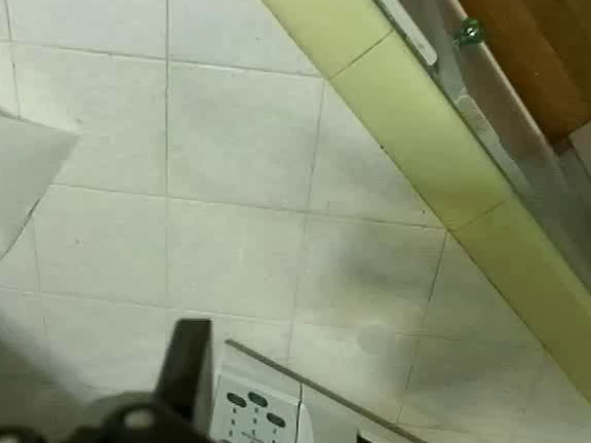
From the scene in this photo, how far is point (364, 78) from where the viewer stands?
1.703 feet

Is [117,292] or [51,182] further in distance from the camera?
[117,292]

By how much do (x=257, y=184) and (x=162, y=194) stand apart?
0.246ft

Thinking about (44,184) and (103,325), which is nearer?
(44,184)

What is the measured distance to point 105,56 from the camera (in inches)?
20.82

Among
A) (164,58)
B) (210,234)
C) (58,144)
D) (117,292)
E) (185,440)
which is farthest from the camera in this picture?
(117,292)

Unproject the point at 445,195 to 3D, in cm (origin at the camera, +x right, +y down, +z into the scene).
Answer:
(11.1, -1.9, 56.7)

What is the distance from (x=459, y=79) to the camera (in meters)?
0.551

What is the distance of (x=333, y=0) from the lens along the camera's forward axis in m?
0.491

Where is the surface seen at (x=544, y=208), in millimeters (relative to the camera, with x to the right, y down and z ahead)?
(203, -10, 627)

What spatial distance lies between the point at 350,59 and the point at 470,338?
274 mm

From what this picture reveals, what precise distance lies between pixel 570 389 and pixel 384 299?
0.198 metres

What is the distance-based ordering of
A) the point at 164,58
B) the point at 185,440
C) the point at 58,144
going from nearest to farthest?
the point at 185,440 → the point at 164,58 → the point at 58,144

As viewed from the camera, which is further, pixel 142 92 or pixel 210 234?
pixel 210 234

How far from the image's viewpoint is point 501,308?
628 mm

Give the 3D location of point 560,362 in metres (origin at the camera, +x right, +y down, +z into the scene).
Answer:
(0.231, 0.124, 0.660)

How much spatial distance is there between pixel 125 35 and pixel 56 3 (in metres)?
0.049

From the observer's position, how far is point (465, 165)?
0.551 m

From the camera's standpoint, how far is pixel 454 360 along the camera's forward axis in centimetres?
66.1

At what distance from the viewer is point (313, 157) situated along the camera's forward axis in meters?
0.561

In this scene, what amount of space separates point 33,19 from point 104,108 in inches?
2.94

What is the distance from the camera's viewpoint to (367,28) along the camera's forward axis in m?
0.498

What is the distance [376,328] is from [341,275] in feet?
0.212
